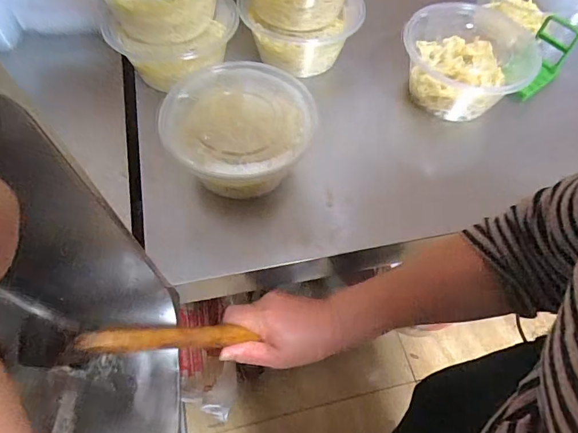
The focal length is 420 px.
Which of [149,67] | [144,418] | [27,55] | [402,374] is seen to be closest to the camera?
[144,418]

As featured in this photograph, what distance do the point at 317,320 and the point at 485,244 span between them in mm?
169

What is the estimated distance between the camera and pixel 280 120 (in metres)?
0.476

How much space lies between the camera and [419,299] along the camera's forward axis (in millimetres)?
390

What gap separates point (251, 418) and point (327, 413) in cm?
20.3

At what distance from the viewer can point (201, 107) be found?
460mm

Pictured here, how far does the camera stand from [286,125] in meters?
0.475

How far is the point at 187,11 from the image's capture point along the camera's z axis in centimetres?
47.9

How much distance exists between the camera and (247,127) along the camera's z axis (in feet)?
1.526

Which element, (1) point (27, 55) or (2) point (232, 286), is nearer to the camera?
(2) point (232, 286)

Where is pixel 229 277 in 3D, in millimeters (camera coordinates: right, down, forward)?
(-64, 65, 447)

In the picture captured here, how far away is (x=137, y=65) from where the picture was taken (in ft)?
1.745

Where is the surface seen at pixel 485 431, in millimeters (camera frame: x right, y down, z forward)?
(148, 161, 316)

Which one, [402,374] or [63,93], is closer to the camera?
[63,93]

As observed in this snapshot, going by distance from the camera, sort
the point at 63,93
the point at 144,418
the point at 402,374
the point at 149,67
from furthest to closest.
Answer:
the point at 402,374 > the point at 63,93 > the point at 149,67 > the point at 144,418

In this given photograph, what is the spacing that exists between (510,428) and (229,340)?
0.234m

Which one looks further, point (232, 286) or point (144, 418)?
point (232, 286)

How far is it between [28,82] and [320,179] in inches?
20.22

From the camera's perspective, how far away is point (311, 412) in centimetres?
112.7

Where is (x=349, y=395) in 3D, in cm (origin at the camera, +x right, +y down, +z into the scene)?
(16.6, 48.7, 114.2)

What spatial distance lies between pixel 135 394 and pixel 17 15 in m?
0.531

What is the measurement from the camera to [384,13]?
0.956 m
